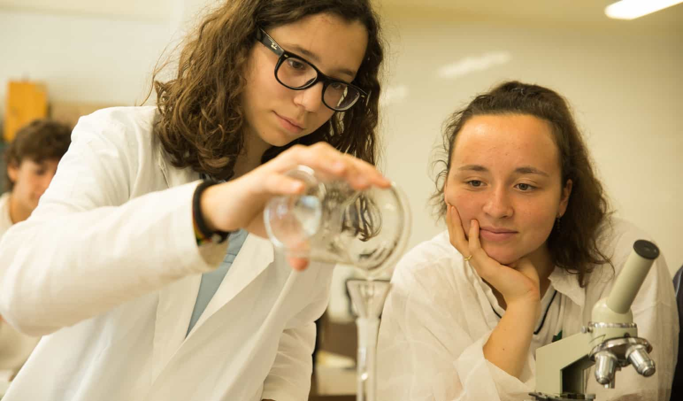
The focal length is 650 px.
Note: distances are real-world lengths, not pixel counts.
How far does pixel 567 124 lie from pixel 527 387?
0.69 metres

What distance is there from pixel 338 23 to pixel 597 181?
0.92 m

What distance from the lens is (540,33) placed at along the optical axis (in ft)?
14.9

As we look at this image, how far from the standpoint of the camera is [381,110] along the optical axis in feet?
5.87

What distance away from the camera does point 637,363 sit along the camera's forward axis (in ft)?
3.31

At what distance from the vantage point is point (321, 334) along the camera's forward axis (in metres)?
3.24

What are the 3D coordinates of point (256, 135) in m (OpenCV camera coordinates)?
(-0.19, -0.14, 1.43)

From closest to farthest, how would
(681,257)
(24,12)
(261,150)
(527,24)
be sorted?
1. (261,150)
2. (681,257)
3. (527,24)
4. (24,12)

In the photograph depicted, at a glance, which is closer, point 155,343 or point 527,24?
point 155,343

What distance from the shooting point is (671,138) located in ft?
10.9

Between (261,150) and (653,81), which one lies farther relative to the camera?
(653,81)

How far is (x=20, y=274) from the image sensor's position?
882 mm

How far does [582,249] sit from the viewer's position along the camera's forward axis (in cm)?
164

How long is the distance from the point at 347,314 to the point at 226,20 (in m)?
4.28

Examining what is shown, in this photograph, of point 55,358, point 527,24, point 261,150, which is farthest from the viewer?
point 527,24

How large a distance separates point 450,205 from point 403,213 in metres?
0.82

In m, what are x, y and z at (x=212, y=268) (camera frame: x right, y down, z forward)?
(-0.17, 0.09, 0.87)

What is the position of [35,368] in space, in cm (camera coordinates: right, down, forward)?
(-58, 32, 124)

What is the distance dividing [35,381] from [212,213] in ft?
2.19

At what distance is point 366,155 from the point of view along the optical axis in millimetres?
1610

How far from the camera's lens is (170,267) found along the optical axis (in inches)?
33.1

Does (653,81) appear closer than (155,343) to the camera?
No

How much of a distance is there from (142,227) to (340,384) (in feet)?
5.10
